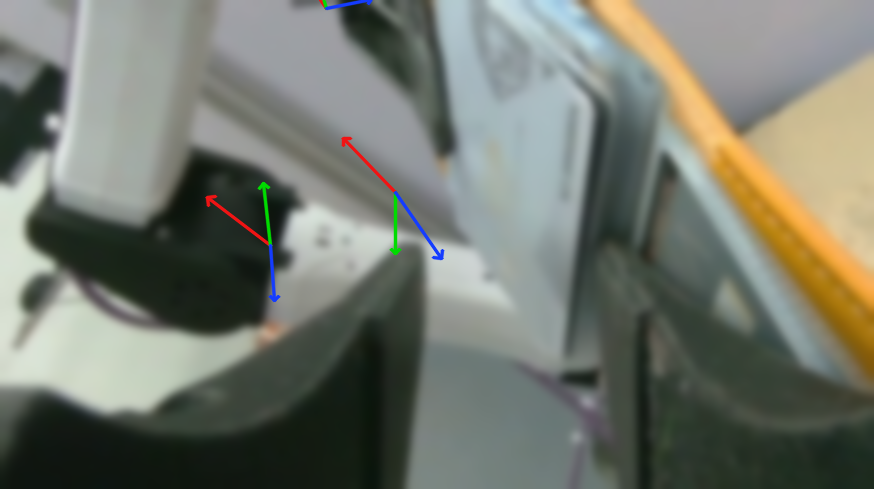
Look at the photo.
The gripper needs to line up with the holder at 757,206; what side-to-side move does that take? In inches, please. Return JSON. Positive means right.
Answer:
{"right_in": 1.4}
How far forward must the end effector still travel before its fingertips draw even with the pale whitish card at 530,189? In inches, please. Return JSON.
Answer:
{"answer_in": 0.6}
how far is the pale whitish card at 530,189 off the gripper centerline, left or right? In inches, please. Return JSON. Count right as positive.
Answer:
{"right_in": 0.2}
